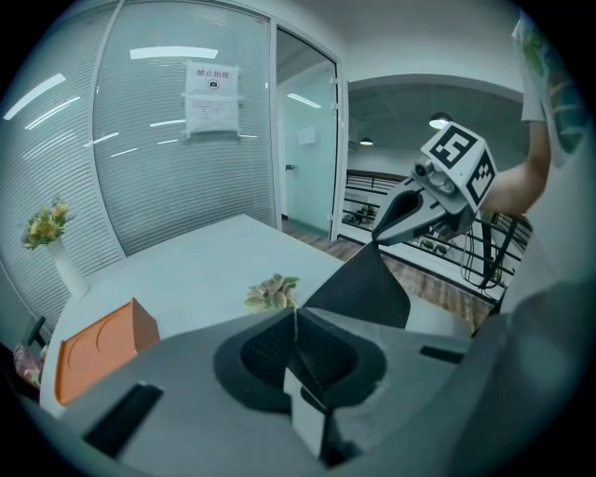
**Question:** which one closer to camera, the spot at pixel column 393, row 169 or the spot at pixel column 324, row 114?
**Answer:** The spot at pixel column 324, row 114

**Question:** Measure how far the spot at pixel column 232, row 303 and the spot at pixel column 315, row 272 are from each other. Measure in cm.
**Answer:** 21.0 centimetres

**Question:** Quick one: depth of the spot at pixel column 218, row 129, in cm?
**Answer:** 63.4 centimetres

